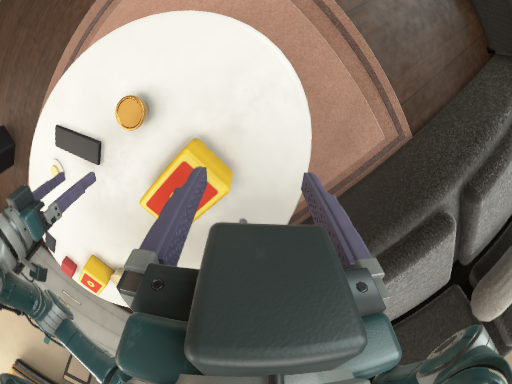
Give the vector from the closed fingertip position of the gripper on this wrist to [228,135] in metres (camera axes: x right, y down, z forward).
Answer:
(-0.057, -0.107, 0.239)

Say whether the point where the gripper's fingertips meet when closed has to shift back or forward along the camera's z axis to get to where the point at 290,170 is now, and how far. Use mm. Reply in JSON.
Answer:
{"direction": "forward", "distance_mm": 282}

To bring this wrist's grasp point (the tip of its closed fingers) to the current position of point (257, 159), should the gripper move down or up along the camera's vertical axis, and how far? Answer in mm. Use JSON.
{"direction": "up", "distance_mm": 59}

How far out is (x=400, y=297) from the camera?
67.1 centimetres

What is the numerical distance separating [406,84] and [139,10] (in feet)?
4.254

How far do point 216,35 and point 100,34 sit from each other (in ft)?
2.665

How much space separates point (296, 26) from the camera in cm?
59.4

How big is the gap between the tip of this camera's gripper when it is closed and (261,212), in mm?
345

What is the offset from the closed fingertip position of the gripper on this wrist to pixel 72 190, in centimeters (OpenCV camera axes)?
(-26.0, 1.0, 3.3)

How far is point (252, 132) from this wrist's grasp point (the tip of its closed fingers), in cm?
26.3

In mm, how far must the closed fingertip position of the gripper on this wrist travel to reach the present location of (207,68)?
300

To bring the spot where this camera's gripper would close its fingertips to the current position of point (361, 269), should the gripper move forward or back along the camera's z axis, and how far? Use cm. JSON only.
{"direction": "back", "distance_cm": 10.5}

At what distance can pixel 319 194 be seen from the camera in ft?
0.437

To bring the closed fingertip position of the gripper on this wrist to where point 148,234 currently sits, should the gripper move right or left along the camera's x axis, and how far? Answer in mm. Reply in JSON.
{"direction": "left", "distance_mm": 51}

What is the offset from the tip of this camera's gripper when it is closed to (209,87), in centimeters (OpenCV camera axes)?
(-9.2, -19.6, 18.7)

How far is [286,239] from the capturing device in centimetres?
4.6

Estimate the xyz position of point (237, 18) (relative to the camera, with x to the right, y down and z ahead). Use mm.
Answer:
(-72, -676, 575)

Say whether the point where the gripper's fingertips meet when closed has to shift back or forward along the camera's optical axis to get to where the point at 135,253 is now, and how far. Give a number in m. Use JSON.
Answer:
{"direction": "back", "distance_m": 0.097}

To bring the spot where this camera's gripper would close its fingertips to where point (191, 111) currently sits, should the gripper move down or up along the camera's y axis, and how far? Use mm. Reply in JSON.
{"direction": "up", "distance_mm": 155}

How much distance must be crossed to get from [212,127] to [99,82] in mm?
312
